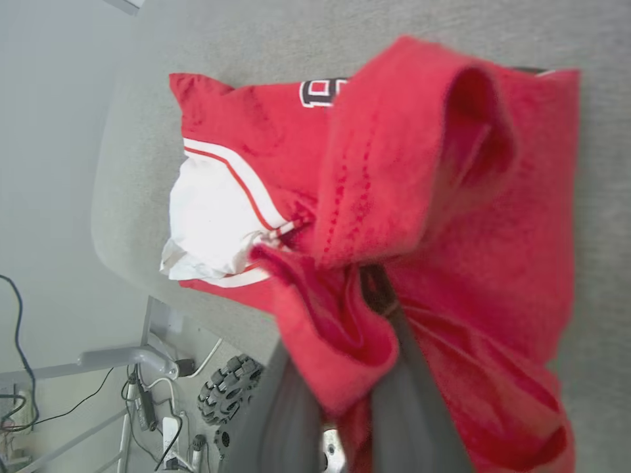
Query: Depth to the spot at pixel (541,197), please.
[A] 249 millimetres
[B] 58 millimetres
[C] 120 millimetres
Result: [C]
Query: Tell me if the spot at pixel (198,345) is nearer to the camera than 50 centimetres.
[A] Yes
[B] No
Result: [B]
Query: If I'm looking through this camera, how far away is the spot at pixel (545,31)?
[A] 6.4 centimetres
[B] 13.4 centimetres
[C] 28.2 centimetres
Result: [B]
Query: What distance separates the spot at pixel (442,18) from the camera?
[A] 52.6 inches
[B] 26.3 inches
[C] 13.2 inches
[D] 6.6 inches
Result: [D]
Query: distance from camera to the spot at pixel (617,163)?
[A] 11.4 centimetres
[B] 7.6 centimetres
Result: [A]
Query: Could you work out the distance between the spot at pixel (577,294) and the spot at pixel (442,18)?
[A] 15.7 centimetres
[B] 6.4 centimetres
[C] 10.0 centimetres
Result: [A]
